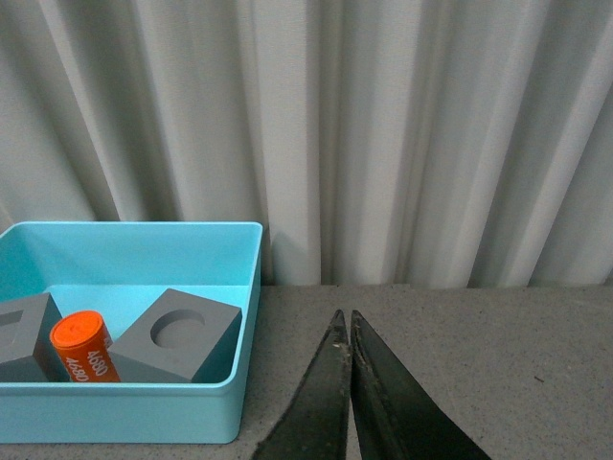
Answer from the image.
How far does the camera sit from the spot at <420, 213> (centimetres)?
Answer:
52.3 centimetres
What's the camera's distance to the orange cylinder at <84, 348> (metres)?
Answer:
0.347 metres
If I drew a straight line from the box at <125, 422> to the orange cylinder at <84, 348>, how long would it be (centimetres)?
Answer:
7.9 centimetres
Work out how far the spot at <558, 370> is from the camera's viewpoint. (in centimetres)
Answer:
41.6 centimetres
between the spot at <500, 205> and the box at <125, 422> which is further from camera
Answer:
the spot at <500, 205>
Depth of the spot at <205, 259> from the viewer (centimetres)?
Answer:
50.6 centimetres
